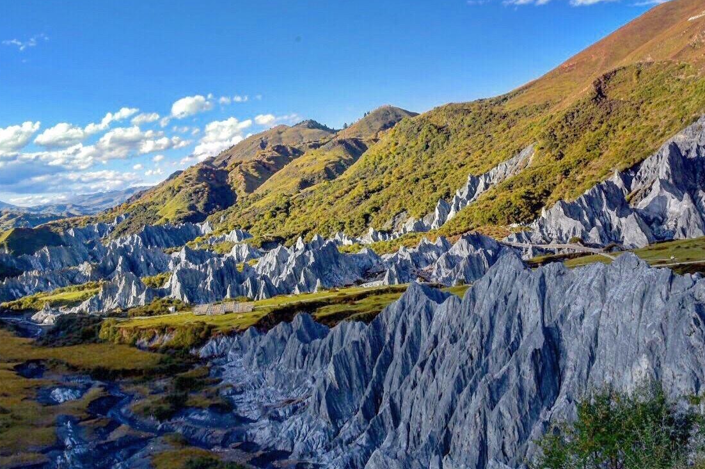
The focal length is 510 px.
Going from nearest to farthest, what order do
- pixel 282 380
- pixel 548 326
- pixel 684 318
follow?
pixel 684 318
pixel 548 326
pixel 282 380

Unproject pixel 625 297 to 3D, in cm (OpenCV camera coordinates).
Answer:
(1989, 465, 3728)

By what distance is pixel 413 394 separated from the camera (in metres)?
48.9

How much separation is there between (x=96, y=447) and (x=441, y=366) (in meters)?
40.4

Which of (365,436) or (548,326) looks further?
(365,436)

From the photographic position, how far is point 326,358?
69.1 metres

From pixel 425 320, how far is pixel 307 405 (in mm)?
17390

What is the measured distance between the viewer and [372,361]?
196 feet

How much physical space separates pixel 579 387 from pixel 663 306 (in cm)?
790

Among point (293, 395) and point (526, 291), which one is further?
point (293, 395)

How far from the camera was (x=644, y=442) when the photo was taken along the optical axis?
20.3m

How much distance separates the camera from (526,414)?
38.1 m

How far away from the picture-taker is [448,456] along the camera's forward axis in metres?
40.3

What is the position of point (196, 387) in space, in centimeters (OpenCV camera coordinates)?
(-2369, 2337, 7884)

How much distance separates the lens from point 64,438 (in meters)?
59.5

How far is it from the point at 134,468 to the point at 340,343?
2666 cm

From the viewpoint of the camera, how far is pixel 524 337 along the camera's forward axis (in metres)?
43.0

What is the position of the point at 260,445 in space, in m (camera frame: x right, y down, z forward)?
(-10.41, 24.05, 58.97)

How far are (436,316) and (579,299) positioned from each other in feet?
55.8

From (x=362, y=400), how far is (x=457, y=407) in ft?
48.6

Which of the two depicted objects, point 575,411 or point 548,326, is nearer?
point 575,411

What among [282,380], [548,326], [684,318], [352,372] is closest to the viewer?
[684,318]

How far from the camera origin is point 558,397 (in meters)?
37.9
